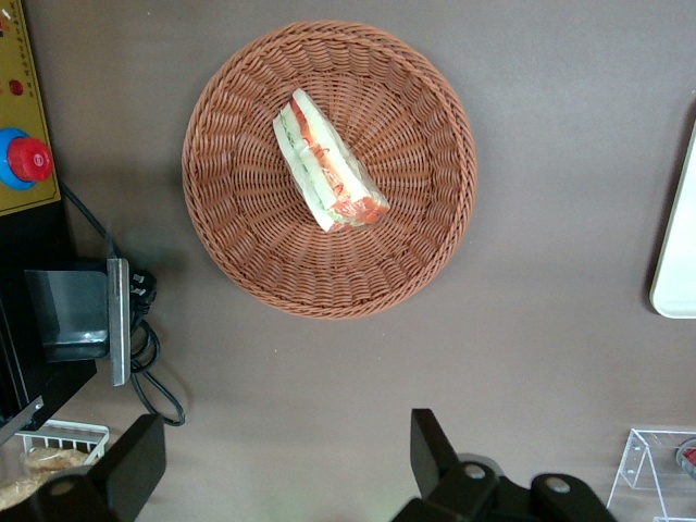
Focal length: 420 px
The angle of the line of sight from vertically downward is 19°.
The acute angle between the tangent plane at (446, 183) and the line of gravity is 25°.
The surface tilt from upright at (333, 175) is 48°.
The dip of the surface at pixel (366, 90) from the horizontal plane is 7°.
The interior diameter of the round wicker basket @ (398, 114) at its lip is 274 millimeters.
